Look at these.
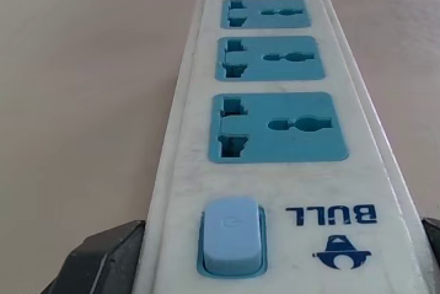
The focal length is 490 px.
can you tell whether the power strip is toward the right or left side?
right
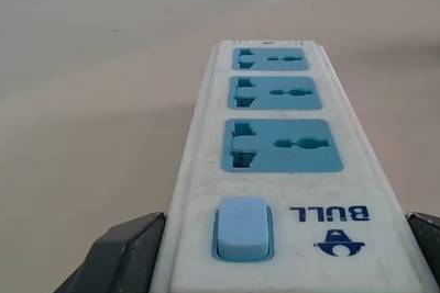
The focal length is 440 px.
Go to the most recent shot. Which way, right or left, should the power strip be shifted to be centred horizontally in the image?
left
